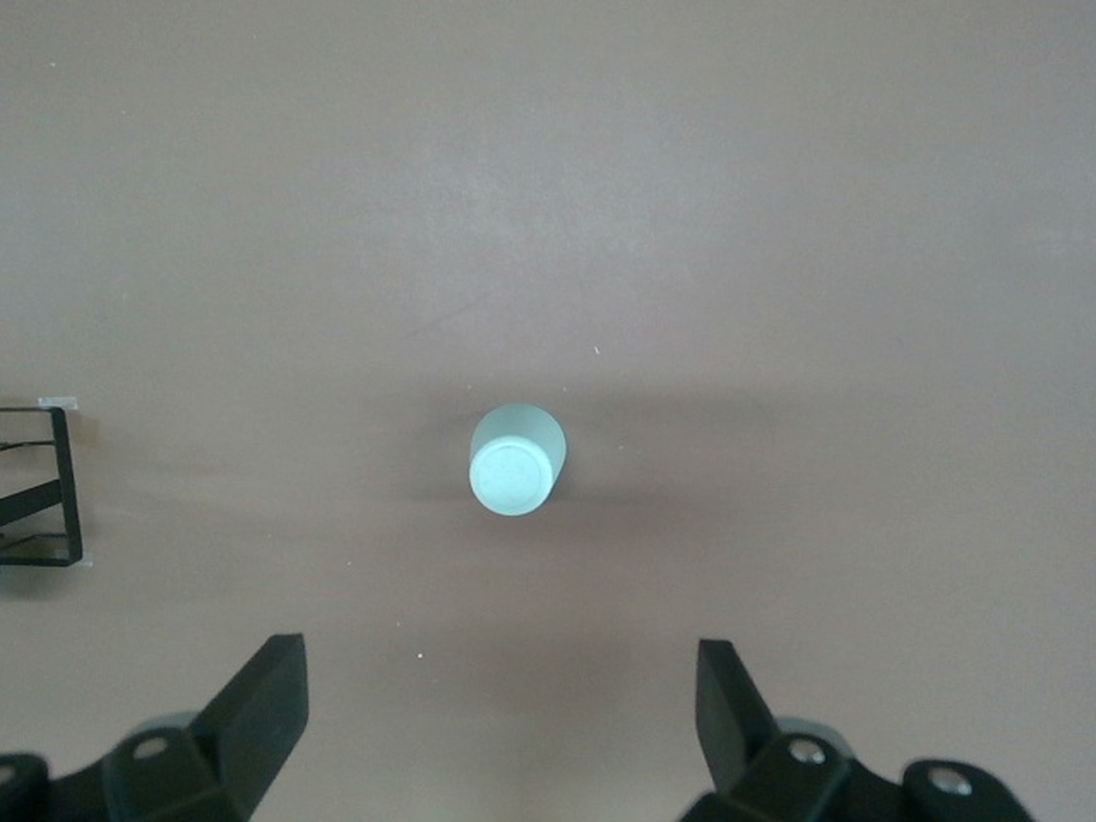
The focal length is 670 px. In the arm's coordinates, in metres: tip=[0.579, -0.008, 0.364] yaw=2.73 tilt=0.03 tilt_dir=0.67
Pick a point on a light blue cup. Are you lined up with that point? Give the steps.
Light blue cup: pixel (519, 446)
Going straight down, the gripper lands at: (539, 435)
Offset right in the picture ≈ -0.013 m
Offset up in the picture ≈ -0.003 m
Picture right, in the arm's axes = (cos(yaw), sin(yaw)) = (cos(2.73), sin(2.73)) = (-0.916, 0.400)
Picture up, in the arm's axes = (-sin(yaw), cos(yaw)) = (-0.400, -0.916)
Move = offset right · picture right + offset up · picture up = -0.013 · (-0.916, 0.400) + (-0.003) · (-0.400, -0.916) = (0.013, -0.002) m
New position = tip + move = (0.579, -0.008) + (0.013, -0.002) = (0.592, -0.010) m
Length of the move = √(0.013² + (-0.002)²) = 0.013 m
Lined up (within 0.02 m)? 0.013 < 0.02, so yes
